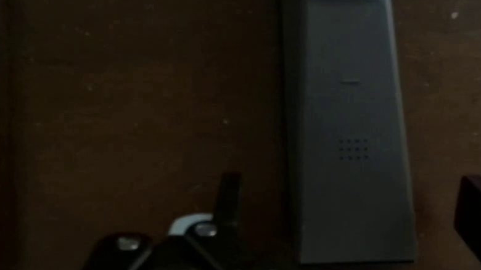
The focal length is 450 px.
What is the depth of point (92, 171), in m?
0.176
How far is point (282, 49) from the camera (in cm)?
19.0
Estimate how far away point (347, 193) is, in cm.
16.5
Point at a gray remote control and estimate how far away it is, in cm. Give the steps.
Pixel: (350, 100)
Opposite edges: (285, 93), (399, 83)
Span in the image = sqrt((399 - 285)^2 + (93 - 83)^2) = 114 px
Physical span ≈ 4.4 cm
Distance = focal length * physical span / span in the image = 450 * 4.4 / 114 = 17.4 cm
